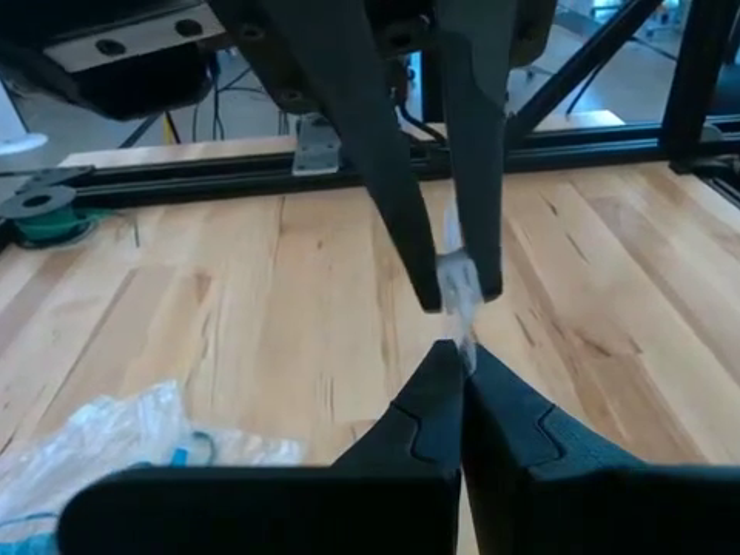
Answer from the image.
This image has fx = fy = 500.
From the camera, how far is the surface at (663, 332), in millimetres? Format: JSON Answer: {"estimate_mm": 338}
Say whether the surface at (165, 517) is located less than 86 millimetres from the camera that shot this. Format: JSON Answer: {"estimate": true}
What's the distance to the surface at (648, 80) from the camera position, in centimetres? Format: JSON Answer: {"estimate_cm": 293.1}
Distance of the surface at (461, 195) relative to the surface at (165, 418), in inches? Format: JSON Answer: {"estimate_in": 10.5}
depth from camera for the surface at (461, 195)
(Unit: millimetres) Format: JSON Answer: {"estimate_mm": 96}
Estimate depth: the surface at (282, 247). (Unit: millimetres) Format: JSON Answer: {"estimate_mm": 475}
